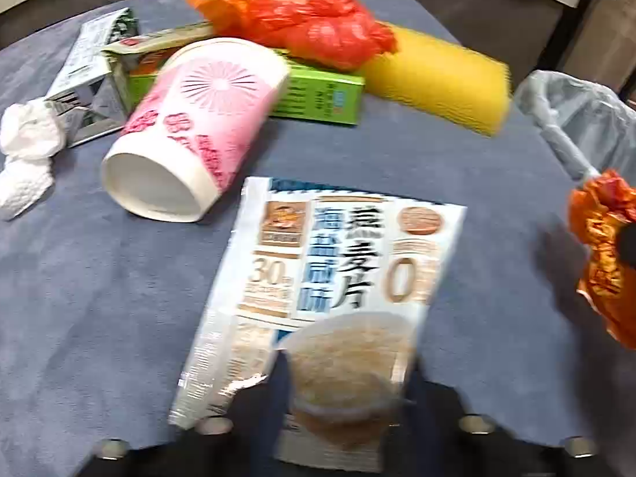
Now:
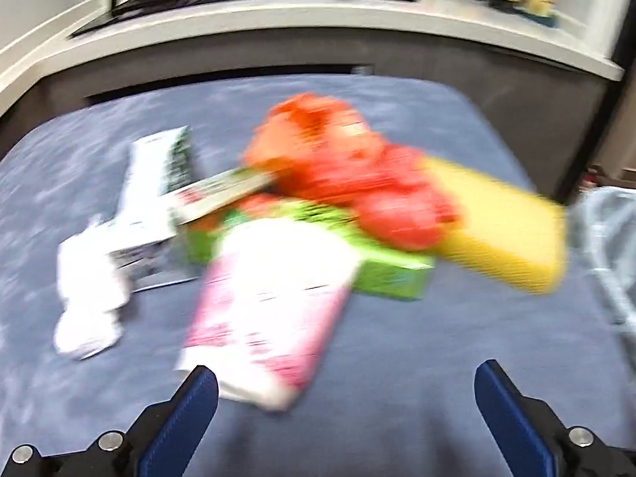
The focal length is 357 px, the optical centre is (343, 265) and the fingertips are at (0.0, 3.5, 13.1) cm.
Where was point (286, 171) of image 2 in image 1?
[224, 19]
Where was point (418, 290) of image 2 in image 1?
[356, 115]
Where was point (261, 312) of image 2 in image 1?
[187, 98]
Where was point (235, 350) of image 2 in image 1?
[157, 130]
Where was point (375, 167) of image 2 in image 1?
[310, 2]
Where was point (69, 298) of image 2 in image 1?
[5, 155]
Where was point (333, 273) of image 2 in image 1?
[262, 73]
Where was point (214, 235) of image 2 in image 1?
[150, 77]
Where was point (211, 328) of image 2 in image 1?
[137, 120]
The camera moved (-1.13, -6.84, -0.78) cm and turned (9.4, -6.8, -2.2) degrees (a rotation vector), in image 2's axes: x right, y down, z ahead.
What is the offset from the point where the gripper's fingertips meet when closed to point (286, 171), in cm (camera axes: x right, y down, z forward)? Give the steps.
Match in image 1: (224, 19)
Lens distortion: too large to triangulate
Depth by eye ≈ 21.7 cm
Right of the camera ≈ -3.6 cm
Down from the camera ≈ -5.9 cm
Offset = (right, down, depth) − fingertips = (-3.6, -5.9, 21.7) − (0.0, 3.5, 13.1) = (-3.6, -9.4, 8.6) cm
If I closed now, would that point be between the fingertips? no
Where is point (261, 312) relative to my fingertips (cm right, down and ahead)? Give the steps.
Match in image 1: (187, 98)
Lens distortion: too large to triangulate
Depth by eye ≈ 14.9 cm
Right of the camera = (x − centre x) × depth ÷ focal length = (261 − 343) × 14.9 ÷ 357 = -3.4 cm
Down from the camera = (y − centre y) × depth ÷ focal length = (312 − 265) × 14.9 ÷ 357 = 2.0 cm
Offset = (right, down, depth) − fingertips = (-3.4, 2.0, 14.9) − (0.0, 3.5, 13.1) = (-3.4, -1.5, 1.8) cm
If I closed now, would that point be between the fingertips? no
